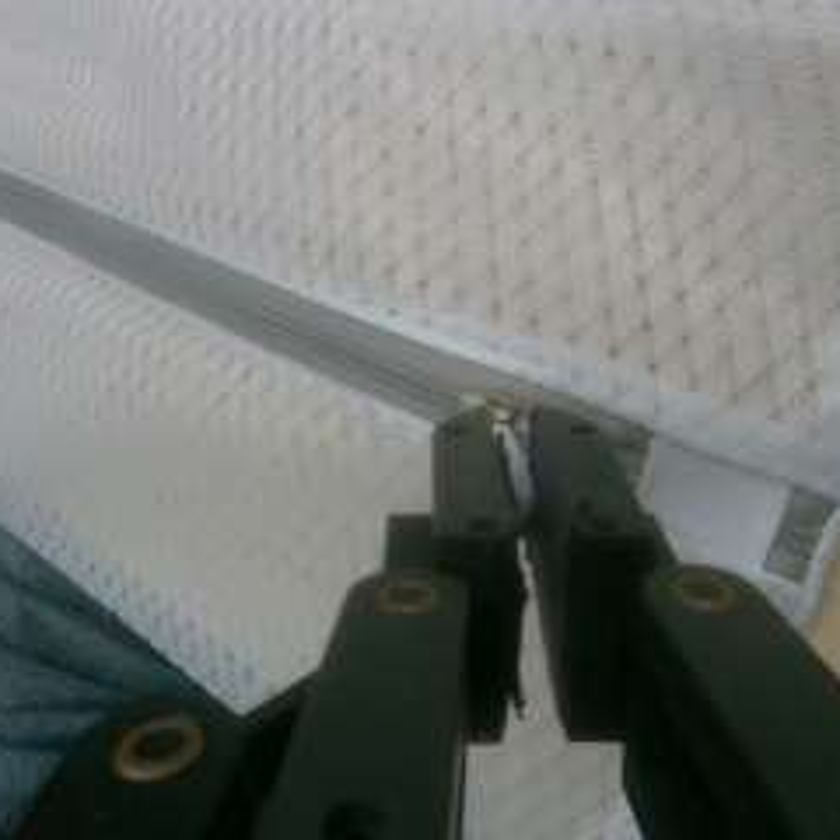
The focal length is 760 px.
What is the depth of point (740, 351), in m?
0.141
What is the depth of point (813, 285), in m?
0.137
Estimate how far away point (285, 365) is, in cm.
18.7
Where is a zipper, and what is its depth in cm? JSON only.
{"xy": [432, 383], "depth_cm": 17.1}
